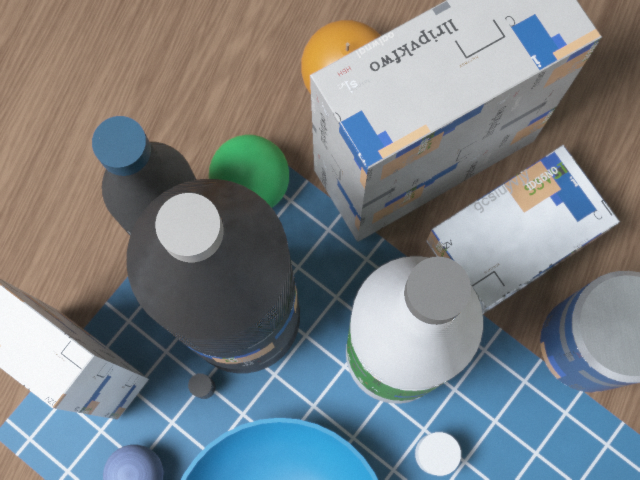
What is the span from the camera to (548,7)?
602mm

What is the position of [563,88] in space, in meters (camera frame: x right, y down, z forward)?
(0.163, -0.102, 0.674)

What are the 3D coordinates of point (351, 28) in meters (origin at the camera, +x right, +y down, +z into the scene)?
(0.024, -0.159, 0.755)

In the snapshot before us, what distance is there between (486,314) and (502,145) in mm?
130

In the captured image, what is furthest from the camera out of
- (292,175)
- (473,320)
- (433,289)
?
(292,175)

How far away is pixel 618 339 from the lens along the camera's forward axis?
65.4cm

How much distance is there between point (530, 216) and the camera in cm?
74.2

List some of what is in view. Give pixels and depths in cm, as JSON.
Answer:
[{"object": "box", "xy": [62, 358], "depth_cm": 58.1}]

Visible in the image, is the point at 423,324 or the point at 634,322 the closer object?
the point at 423,324

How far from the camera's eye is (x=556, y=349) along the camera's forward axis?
2.333 feet

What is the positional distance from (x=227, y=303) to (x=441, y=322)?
0.112m

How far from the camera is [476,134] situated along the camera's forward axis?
657 mm

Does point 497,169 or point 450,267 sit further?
point 497,169

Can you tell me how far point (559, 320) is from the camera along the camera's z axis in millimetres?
701

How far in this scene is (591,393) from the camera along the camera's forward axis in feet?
2.480

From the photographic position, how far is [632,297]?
0.660 m

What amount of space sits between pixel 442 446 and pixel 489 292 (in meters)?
0.116

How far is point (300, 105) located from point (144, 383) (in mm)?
250
